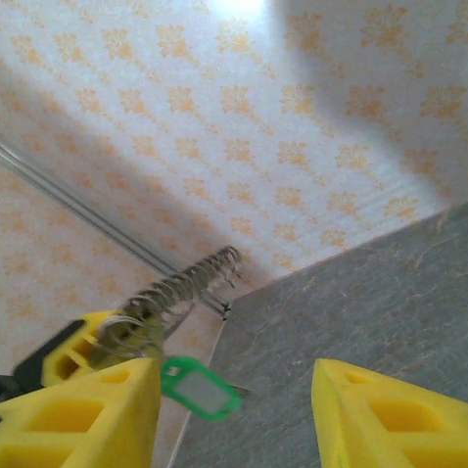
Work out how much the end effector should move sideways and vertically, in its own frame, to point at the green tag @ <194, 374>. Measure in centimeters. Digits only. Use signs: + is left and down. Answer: 2.0, 6.9
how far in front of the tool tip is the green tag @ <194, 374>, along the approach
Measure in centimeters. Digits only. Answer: 6.6
